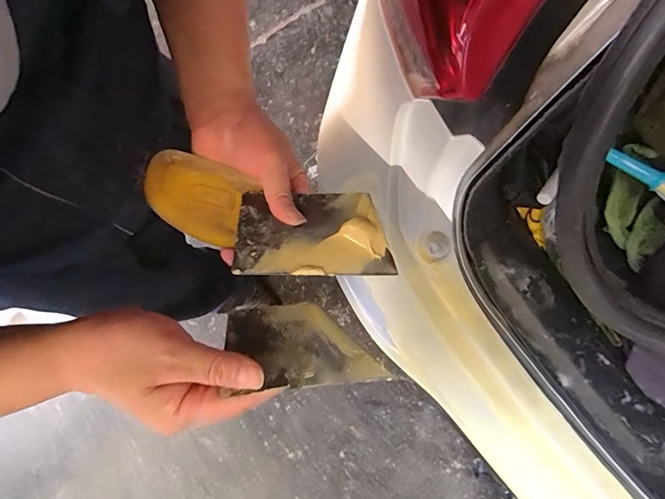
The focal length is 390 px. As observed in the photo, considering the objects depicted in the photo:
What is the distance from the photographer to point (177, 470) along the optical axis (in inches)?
45.09

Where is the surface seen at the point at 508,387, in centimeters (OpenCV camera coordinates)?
(22.3, 17.5, 48.8)

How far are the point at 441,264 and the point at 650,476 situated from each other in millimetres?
342

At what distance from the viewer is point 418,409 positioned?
1173 mm

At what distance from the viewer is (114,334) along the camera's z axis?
0.737ft

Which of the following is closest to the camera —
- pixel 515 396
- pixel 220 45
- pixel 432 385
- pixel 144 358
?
pixel 144 358

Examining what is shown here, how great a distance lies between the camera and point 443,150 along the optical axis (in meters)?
0.421

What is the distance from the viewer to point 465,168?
41.0 centimetres

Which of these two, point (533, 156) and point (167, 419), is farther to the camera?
point (533, 156)

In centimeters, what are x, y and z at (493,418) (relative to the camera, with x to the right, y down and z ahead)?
(20.8, 21.9, 49.8)

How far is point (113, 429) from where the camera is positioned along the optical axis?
116.9cm

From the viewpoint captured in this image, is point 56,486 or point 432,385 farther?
point 56,486

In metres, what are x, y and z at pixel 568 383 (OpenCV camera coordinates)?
(0.287, 0.163, 0.469)

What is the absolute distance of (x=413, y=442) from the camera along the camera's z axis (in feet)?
3.828

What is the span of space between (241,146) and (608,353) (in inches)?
19.27

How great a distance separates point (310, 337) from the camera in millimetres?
271

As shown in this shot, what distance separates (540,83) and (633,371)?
0.376 metres

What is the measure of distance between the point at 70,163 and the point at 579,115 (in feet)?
1.102

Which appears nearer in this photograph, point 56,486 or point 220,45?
point 220,45

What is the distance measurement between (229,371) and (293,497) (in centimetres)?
111.9

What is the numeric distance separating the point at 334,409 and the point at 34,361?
41.87 inches

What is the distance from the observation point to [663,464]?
45.8 cm

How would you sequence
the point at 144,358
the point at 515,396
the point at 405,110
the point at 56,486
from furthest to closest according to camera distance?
the point at 56,486 > the point at 515,396 > the point at 405,110 > the point at 144,358
